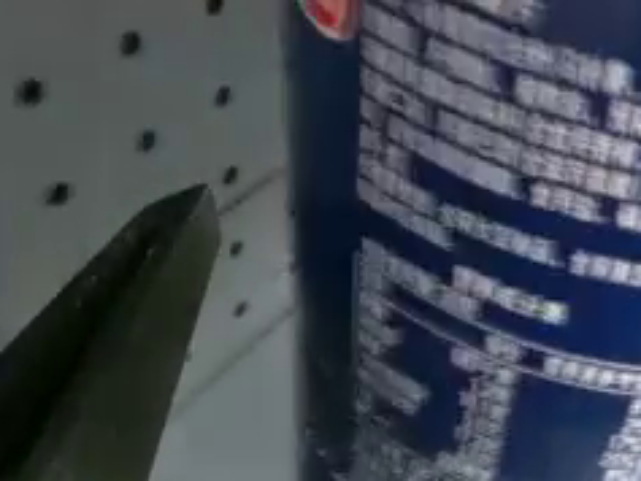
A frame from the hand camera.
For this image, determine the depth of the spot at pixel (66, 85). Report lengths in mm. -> 191 millimetres
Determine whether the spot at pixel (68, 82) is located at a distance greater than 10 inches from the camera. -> No
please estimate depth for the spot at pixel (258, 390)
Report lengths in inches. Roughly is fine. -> 11 inches
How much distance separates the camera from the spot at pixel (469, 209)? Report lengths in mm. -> 65 millimetres
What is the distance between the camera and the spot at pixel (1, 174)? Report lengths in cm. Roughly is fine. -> 19 centimetres
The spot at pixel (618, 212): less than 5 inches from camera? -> Yes
